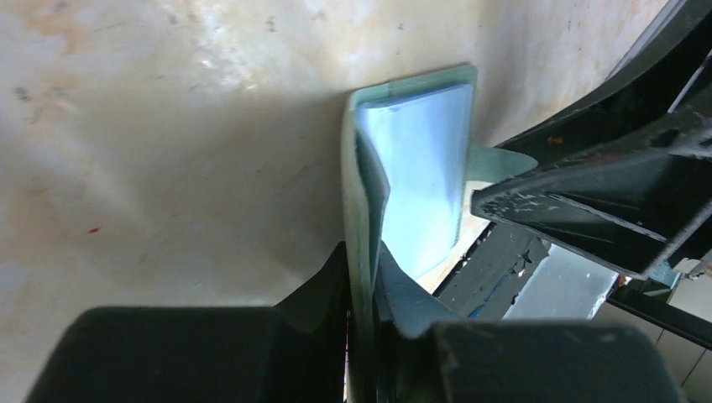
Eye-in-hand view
Is the gap between the camera and pixel x=64, y=162 smaller than 200 mm? True or false?
Answer:
True.
Find the depth of pixel x=261, y=251. Roughly is fine. Answer in a sentence.
Answer:
The z-distance from the camera to pixel x=261, y=251 is 131 mm.
Need to know the nearer one: pixel x=351, y=88 or pixel x=547, y=259. Answer in a sentence.
Answer:
Comparing how far pixel x=351, y=88 and pixel x=547, y=259 are from the camera, the nearer is pixel x=351, y=88.
how far away is pixel x=209, y=256 from pixel x=351, y=88
Roughly is fine. Answer in a sentence.
Answer:
The straight-line distance between pixel x=351, y=88 and pixel x=209, y=256 is 76 mm.
Measure how far pixel x=547, y=259 and pixel x=489, y=312 are from each other. Roughly is fine. Answer in a sentence.
Answer:
The distance of pixel x=547, y=259 from pixel x=489, y=312 is about 110 mm.
Out of pixel x=209, y=256 and pixel x=489, y=312, which is closer in? Answer in a sentence.
Answer:
Looking at pixel x=209, y=256 and pixel x=489, y=312, what sits nearer the lens is pixel x=209, y=256.
How far does the camera sit from pixel x=488, y=290? Roughly is fine. Answer in a sentence.
Answer:
The photo places pixel x=488, y=290 at a depth of 285 mm.
